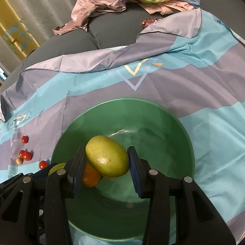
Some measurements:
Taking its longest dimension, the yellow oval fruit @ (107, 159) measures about 46 mm.
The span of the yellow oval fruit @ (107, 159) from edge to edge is 32 mm.
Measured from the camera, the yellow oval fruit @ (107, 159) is 95 mm away.
